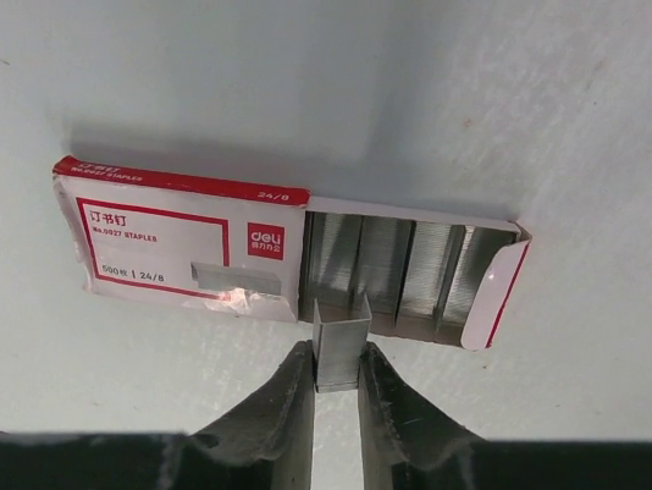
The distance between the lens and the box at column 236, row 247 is 12.9 cm.
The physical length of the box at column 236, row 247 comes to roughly 12.3 cm.
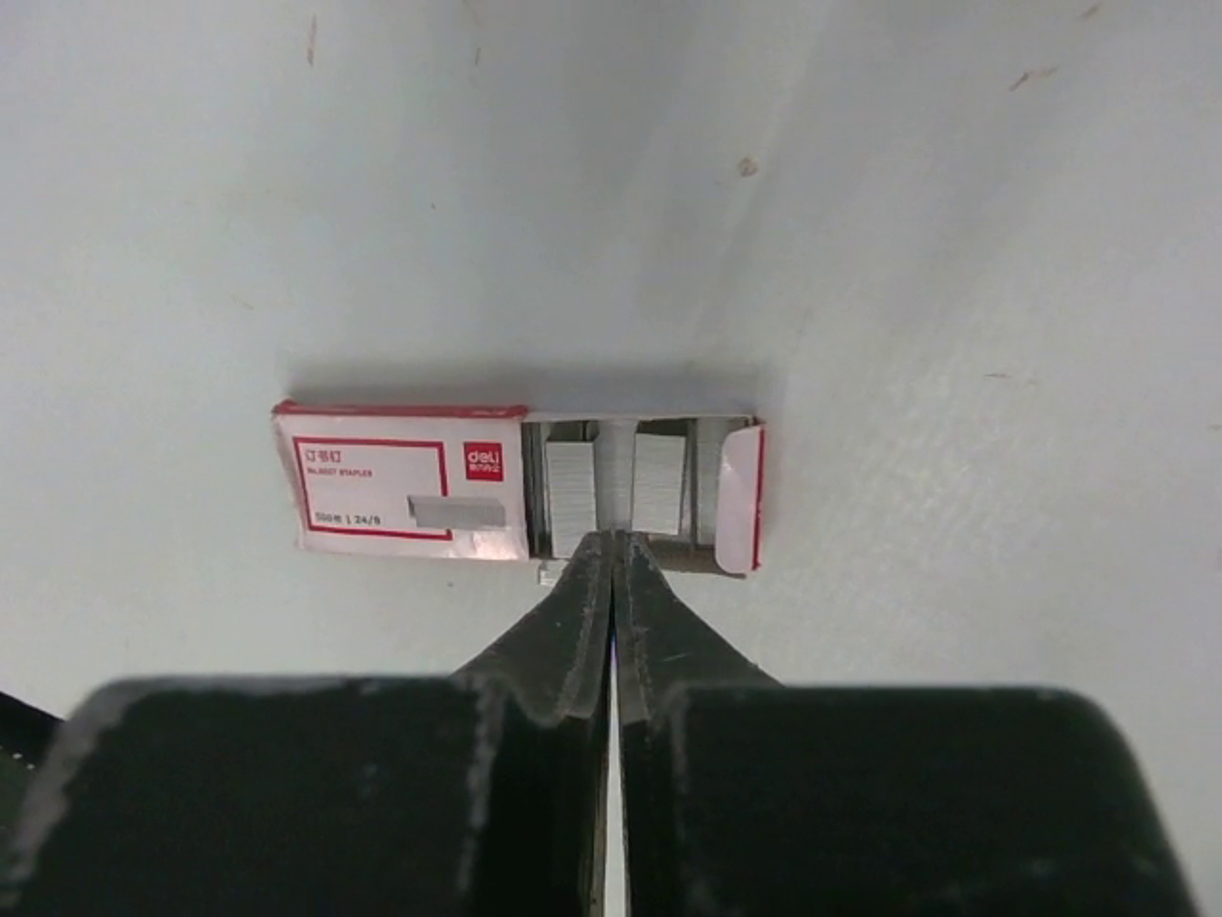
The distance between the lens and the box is 19.1 cm.
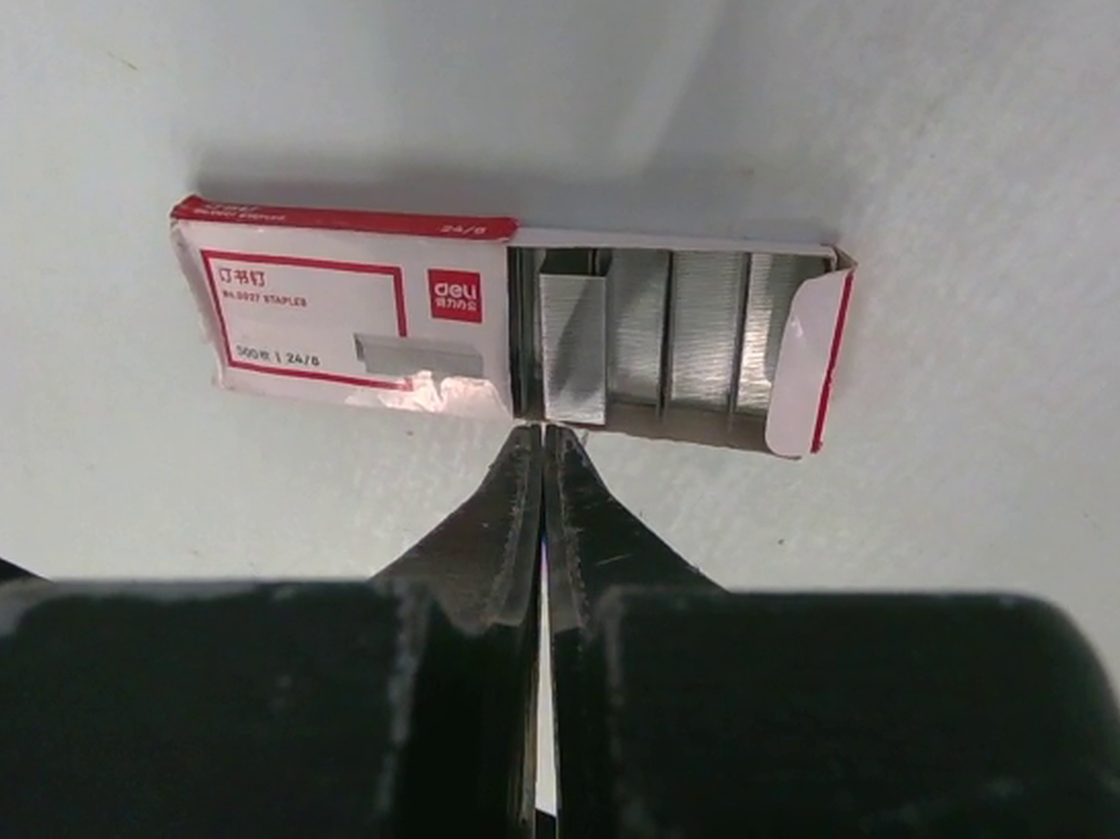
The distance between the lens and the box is 14.8 cm.
